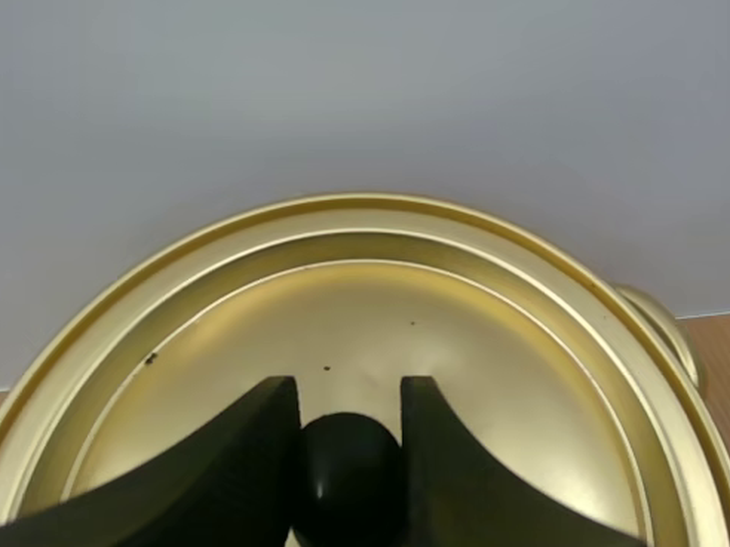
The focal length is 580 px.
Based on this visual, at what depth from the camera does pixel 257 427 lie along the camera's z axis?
0.103 metres

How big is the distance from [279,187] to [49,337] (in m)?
0.134

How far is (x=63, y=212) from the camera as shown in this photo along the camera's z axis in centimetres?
18.9

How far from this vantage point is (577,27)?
14.1 centimetres

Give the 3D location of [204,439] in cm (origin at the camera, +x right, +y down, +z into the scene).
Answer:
(-2.6, 2.7, 9.6)

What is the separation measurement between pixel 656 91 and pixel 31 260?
0.210m

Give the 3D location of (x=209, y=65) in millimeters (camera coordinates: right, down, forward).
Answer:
(-39, -53, 148)

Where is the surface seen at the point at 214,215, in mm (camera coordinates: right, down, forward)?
(-49, -19, 194)

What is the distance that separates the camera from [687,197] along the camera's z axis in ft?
0.647

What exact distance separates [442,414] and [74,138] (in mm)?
129

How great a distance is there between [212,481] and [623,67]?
0.143 m

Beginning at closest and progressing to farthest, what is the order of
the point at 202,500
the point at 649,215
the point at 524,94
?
1. the point at 202,500
2. the point at 524,94
3. the point at 649,215

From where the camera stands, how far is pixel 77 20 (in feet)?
0.447

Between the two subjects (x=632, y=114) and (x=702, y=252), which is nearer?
(x=632, y=114)

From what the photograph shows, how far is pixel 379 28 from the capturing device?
0.461ft

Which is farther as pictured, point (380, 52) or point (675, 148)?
point (675, 148)

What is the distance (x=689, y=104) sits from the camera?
0.534ft

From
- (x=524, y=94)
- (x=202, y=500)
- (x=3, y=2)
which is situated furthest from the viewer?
(x=524, y=94)

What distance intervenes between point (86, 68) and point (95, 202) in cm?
5.1

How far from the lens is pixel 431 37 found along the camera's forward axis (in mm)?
143

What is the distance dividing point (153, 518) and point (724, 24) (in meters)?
0.168

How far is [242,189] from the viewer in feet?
0.606
